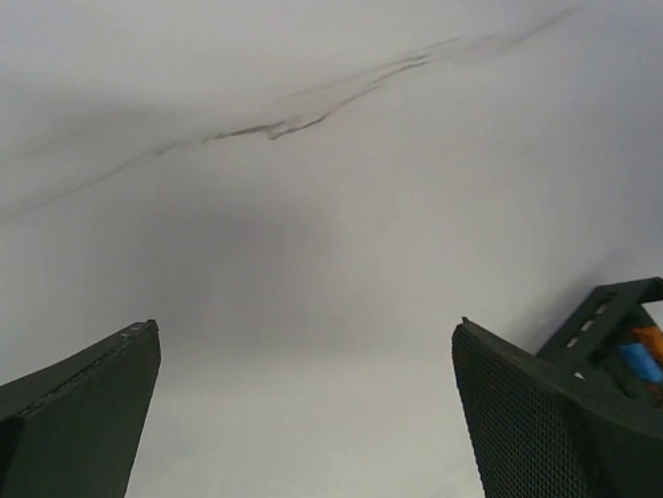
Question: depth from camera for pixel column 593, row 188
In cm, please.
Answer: Roughly 28.0 centimetres from the viewpoint.

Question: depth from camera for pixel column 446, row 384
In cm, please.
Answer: Roughly 23.4 centimetres from the viewpoint.

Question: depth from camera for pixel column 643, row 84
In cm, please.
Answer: Roughly 30.6 centimetres from the viewpoint.

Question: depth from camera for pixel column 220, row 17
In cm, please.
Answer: Roughly 23.2 centimetres from the viewpoint.

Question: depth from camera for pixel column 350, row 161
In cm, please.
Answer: Roughly 24.0 centimetres from the viewpoint.

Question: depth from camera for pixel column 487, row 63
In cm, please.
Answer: Roughly 27.4 centimetres from the viewpoint.

